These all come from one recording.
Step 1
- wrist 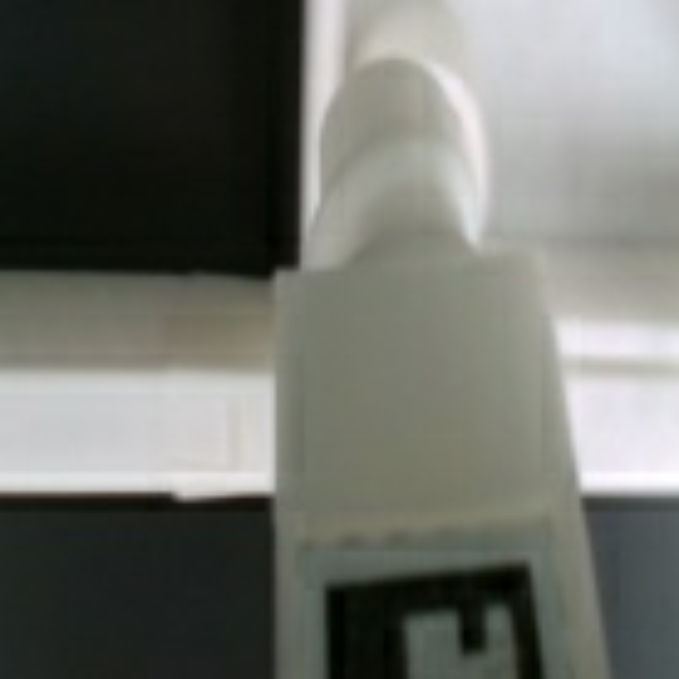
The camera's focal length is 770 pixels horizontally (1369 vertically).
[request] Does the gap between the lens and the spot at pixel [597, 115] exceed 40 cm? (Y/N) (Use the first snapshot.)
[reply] N
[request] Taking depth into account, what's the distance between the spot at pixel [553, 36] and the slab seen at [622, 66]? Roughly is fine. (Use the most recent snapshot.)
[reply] Approximately 2 cm
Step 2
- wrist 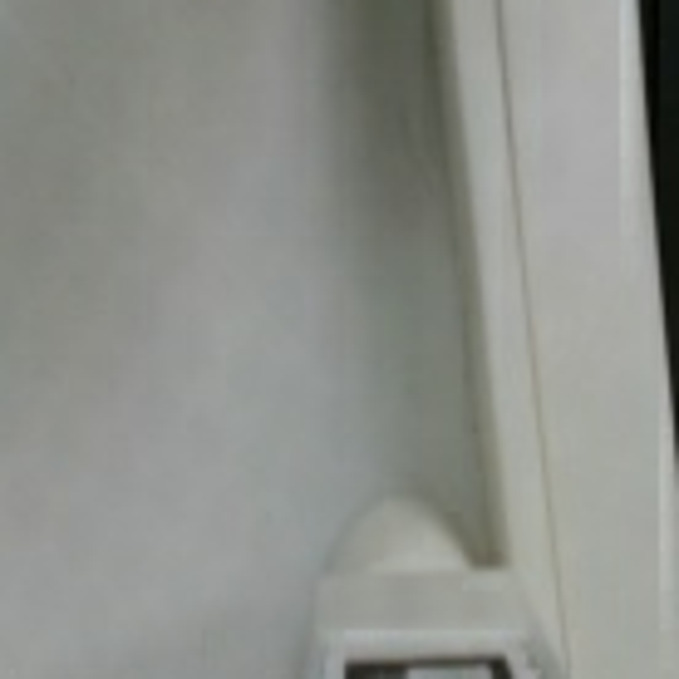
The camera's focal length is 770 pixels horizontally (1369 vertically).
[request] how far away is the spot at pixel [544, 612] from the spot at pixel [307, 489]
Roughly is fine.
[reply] Approximately 5 cm
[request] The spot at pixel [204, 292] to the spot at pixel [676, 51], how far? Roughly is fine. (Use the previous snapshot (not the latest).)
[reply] Approximately 13 cm
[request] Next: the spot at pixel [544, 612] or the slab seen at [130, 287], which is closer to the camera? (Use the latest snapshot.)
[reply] The spot at pixel [544, 612]
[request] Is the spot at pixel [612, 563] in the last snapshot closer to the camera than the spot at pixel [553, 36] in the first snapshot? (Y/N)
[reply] Y
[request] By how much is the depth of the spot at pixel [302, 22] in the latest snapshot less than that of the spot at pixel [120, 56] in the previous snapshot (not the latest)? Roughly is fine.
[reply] 6 cm
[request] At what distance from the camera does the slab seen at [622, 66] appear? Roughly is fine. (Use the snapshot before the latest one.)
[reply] Approximately 19 cm
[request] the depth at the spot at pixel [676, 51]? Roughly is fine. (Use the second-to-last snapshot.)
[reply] Approximately 19 cm
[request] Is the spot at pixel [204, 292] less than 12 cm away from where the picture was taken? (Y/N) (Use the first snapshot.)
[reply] N
